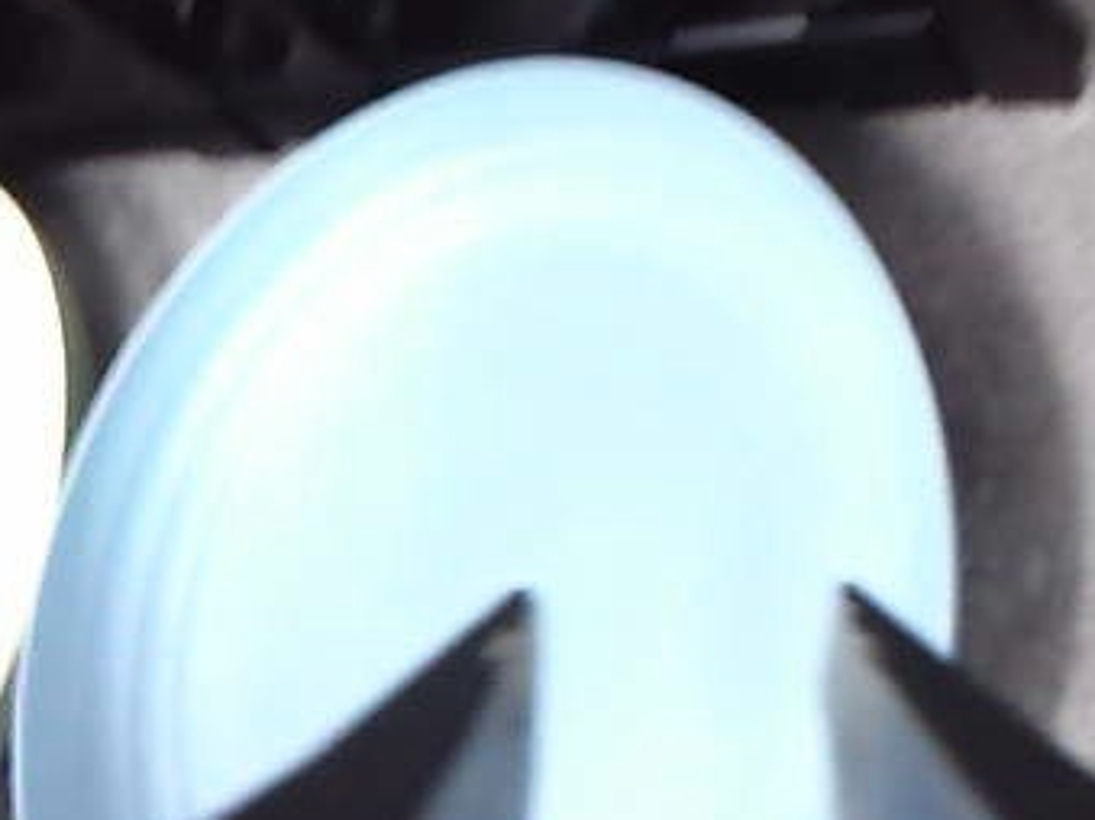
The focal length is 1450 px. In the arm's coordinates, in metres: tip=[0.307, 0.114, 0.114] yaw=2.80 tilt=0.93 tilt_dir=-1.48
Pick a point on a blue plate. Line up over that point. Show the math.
Blue plate: pixel (534, 511)
Going straight down, the gripper lands at: (1026, 784)
Error right in the image: about -0.090 m
Error up in the image: about 0.055 m
Image right, in the arm's axes = (cos(yaw), sin(yaw)) = (cos(2.80), sin(2.80)) = (-0.942, 0.335)
Image up, in the arm's axes = (-sin(yaw), cos(yaw)) = (-0.335, -0.942)
Move = error right * image right + error up * image up = -0.090 * (-0.942, 0.335) + 0.055 * (-0.335, -0.942) = (0.066, -0.082) m
Goal = tip + move = (0.307, 0.114) + (0.066, -0.082) = (0.373, 0.032) m
Distance to move = sqrt(0.066^2 + (-0.082)^2) = 0.105 m
Lined up before moving (within 0.02 m)? 0.105 >= 0.02, so no
